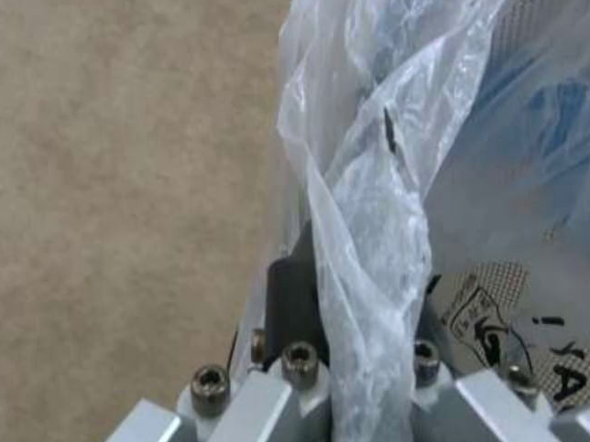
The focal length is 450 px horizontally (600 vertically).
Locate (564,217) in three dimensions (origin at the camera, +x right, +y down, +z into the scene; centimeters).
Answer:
(12.8, -0.1, 21.2)

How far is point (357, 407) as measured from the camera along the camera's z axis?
0.10 meters

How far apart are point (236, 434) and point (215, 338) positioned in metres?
0.38

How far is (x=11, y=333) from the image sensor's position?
43.1cm

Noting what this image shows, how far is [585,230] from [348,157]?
155mm

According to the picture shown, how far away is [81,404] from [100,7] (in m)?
0.45

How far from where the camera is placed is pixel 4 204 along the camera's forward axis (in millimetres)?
499

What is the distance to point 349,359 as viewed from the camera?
0.322 feet

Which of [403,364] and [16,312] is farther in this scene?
[16,312]

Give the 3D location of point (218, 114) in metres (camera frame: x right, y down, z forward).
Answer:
(-0.097, -0.102, 0.578)

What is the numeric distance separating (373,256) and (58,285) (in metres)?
0.44

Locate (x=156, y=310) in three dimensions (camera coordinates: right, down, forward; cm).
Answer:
(-14.1, 6.9, 45.3)

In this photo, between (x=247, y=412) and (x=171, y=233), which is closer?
(x=247, y=412)

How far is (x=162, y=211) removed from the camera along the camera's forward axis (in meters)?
0.51

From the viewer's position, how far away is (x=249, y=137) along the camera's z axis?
564 mm

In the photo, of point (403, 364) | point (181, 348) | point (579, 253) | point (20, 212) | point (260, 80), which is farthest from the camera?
point (260, 80)

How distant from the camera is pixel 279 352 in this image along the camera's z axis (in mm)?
105

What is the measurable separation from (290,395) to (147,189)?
46.9cm

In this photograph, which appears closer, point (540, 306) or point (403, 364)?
point (403, 364)

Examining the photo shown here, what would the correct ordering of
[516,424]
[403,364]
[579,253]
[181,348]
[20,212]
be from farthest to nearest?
[20,212], [181,348], [579,253], [403,364], [516,424]

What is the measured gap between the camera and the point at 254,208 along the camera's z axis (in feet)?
1.70

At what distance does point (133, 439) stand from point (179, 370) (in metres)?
0.37

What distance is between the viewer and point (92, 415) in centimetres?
40.1
